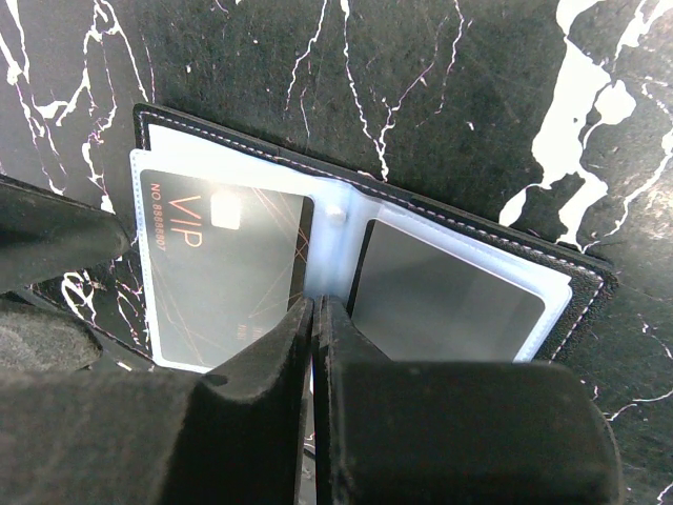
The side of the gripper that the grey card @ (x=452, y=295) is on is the right.
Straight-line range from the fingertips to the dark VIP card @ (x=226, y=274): 33 millimeters.
